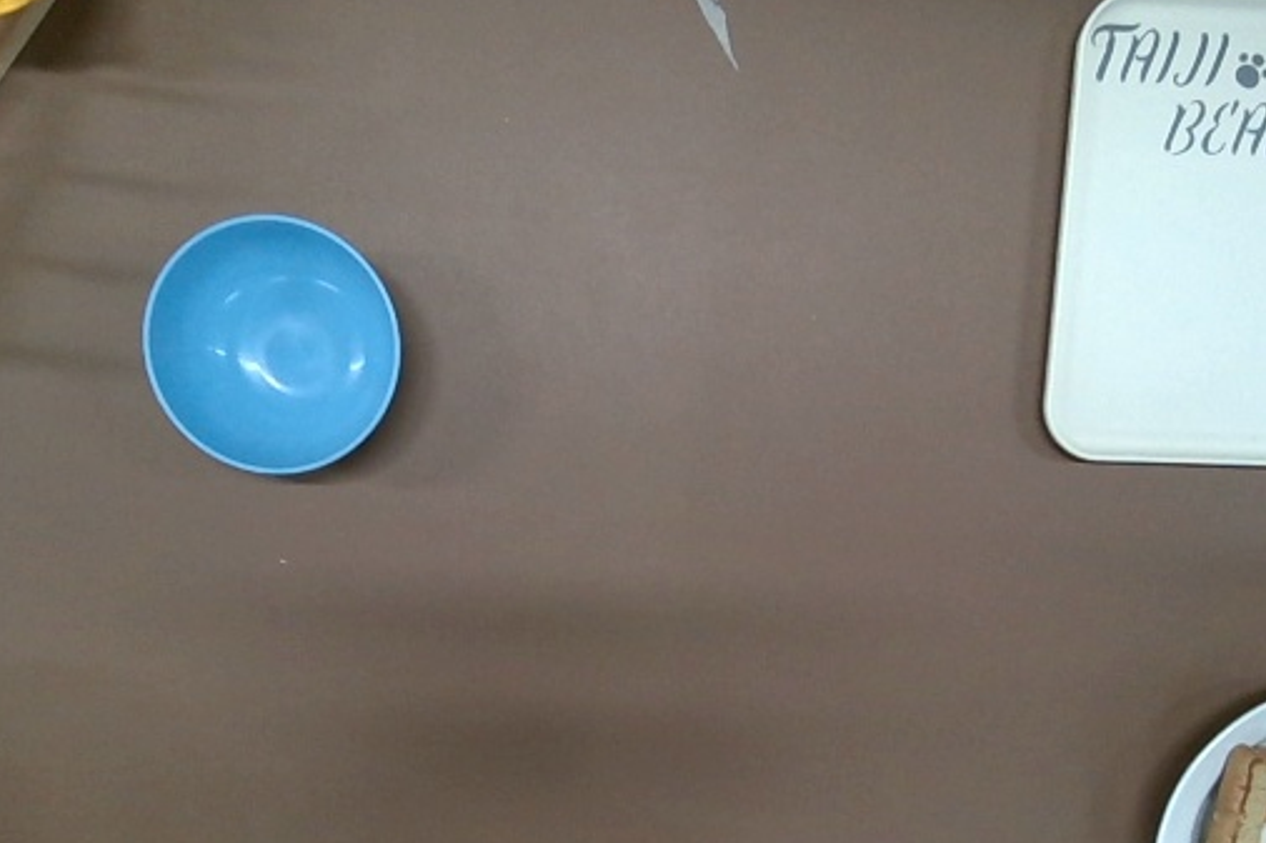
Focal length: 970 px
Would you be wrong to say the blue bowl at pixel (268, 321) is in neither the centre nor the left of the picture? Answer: yes
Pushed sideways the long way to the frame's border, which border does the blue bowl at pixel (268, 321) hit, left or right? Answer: right
